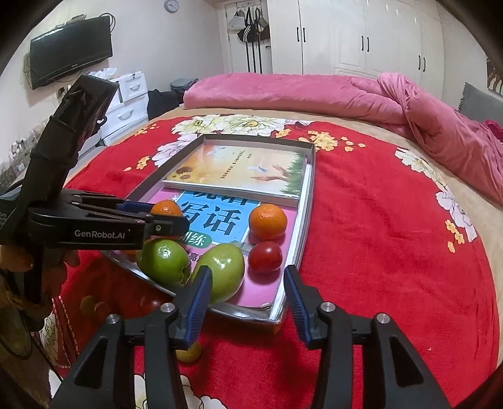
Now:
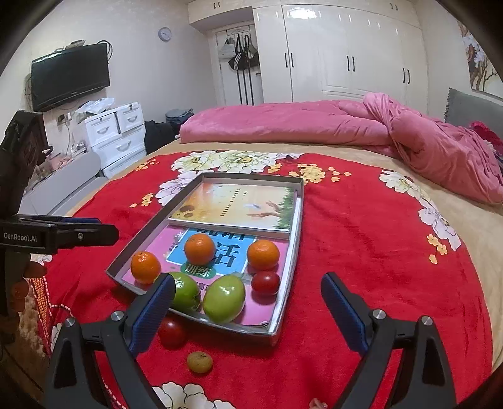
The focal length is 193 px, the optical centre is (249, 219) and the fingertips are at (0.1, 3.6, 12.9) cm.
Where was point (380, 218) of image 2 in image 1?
[398, 194]
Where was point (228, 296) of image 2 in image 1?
[223, 270]
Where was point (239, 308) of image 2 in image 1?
[236, 285]
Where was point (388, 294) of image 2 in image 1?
[408, 280]
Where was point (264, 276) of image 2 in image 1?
[266, 248]
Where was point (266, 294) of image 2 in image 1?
[269, 269]
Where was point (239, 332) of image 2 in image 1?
[235, 316]
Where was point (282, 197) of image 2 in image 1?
[290, 161]
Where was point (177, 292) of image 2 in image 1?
[163, 263]
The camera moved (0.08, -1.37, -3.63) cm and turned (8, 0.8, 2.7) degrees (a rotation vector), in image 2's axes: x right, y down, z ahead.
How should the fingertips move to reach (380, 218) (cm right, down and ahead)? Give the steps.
Match in image 1: (398, 194)
Lens distortion: too large to triangulate
Depth ≈ 26.7 cm
Right of the camera ≈ 21.7 cm
Down from the camera ≈ -0.2 cm
Offset = (right, down, depth) - fingertips = (21.7, -0.2, 26.7) - (0.1, 3.6, 12.9) = (21.6, -3.8, 13.8) cm
Between the fingers? no
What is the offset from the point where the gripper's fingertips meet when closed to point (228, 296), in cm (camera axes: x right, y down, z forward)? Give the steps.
Match in image 1: (223, 270)
Lens distortion: small
Corrected for the turn = (223, 270) rotated by (-8, -0.8, -2.7) degrees = (222, 302)
Shift in x = 222 - 228 = -6 px, too small to triangulate
Depth ≈ 16.7 cm
Right of the camera ≈ -1.9 cm
Down from the camera ≈ 7.0 cm
Offset = (right, down, depth) - fingertips = (-1.9, 7.0, 16.7) - (0.1, 3.6, 12.9) = (-2.0, 3.4, 3.8) cm
Between the fingers? no
